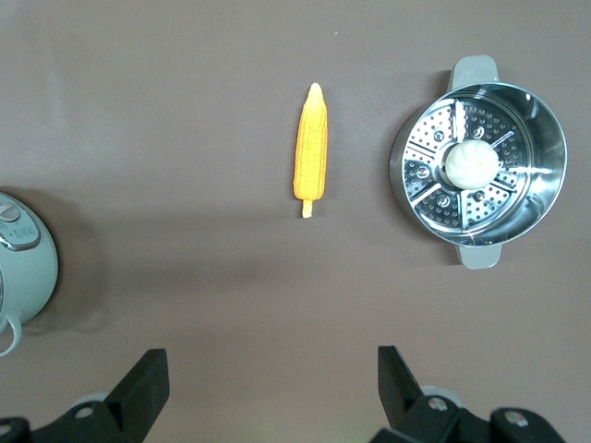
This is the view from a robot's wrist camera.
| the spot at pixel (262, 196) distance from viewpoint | 60 cm |
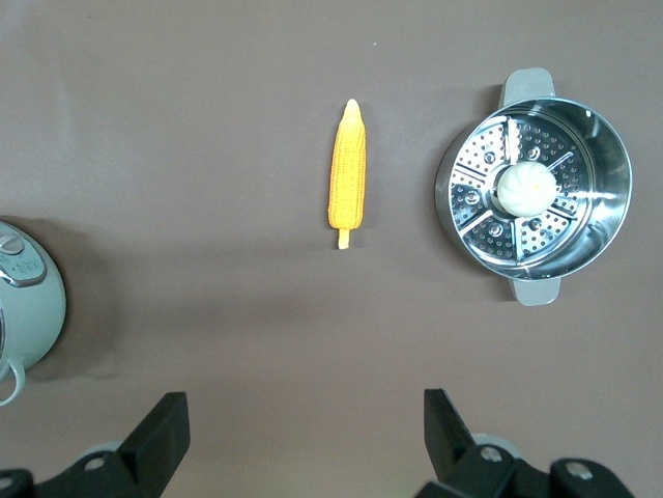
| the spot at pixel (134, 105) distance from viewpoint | 58 cm |
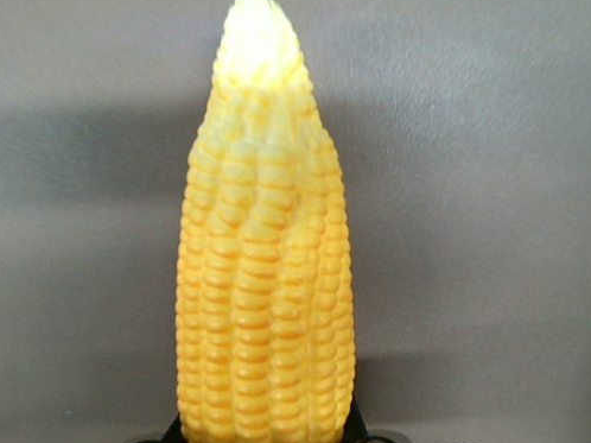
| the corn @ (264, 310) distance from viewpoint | 11 cm |
